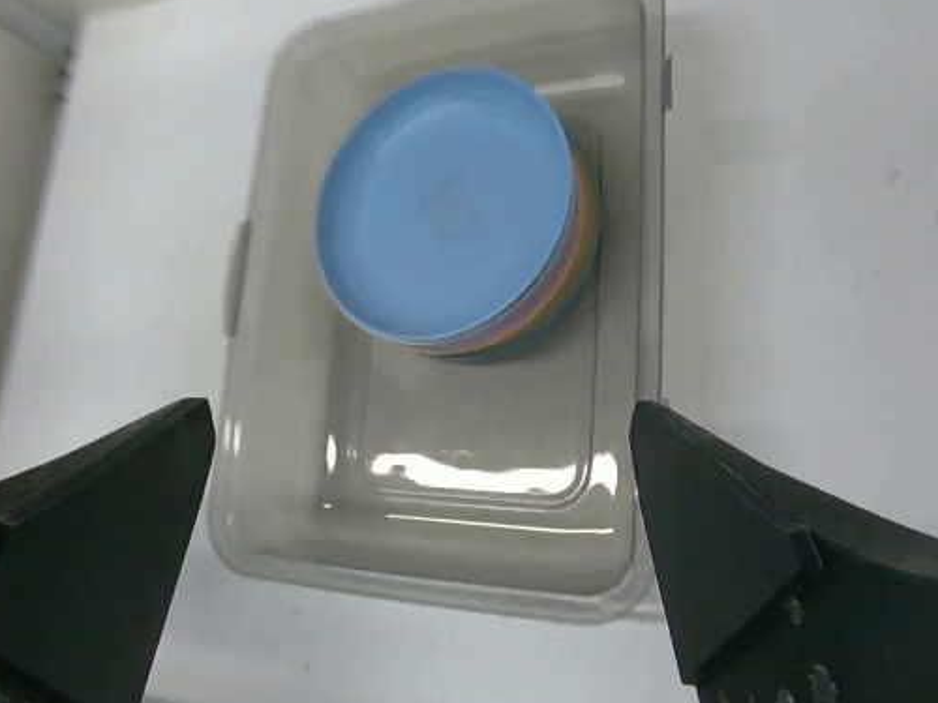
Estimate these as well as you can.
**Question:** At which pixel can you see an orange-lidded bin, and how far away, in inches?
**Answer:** I don't see any orange-lidded bin in this image.

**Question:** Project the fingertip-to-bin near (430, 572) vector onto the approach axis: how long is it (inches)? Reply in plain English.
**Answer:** The forward offset of the bin near (430, 572) from the gripper's fingertips along the gripper's pointing direction is 4.8 in.

